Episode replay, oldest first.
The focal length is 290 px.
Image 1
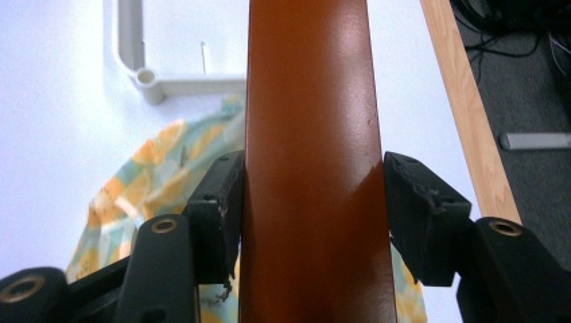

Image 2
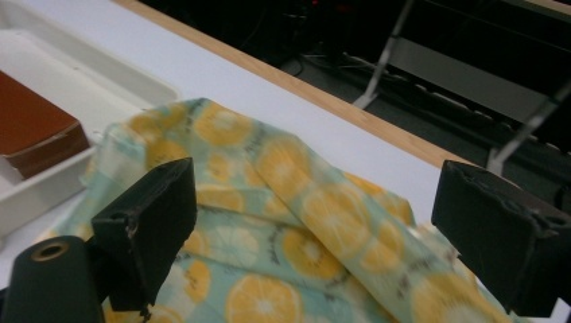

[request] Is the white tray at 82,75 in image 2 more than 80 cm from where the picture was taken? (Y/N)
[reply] N
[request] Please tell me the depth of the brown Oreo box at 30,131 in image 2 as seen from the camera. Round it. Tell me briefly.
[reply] 20 cm from the camera.
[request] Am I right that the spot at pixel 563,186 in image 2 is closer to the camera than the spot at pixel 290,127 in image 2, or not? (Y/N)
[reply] N
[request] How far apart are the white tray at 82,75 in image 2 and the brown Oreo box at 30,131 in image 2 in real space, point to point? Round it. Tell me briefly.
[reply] About 18 cm apart.
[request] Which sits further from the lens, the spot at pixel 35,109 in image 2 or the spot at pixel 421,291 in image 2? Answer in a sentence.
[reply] The spot at pixel 35,109 in image 2, it's more distant.
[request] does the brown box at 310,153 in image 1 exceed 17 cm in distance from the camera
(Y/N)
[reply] N
